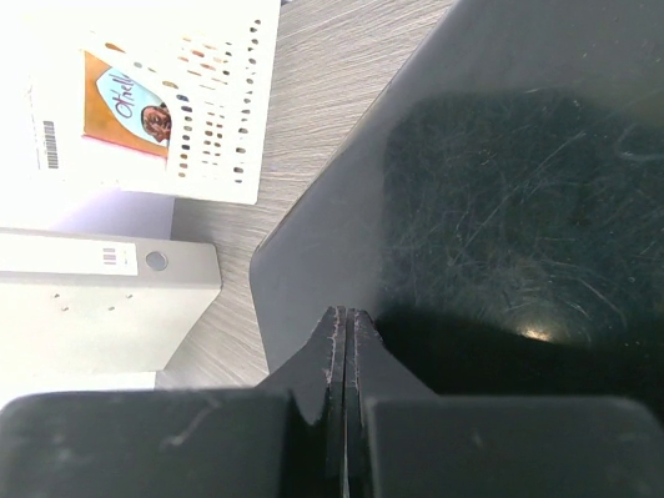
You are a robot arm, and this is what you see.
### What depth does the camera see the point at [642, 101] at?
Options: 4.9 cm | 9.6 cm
9.6 cm

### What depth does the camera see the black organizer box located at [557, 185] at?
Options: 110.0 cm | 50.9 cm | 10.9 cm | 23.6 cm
10.9 cm

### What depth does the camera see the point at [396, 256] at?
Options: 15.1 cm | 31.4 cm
15.1 cm

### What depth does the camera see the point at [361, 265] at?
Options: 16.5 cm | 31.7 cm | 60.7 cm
16.5 cm

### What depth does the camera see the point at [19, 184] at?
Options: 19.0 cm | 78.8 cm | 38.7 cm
78.8 cm

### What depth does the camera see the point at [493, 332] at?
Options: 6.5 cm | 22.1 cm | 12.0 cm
12.0 cm

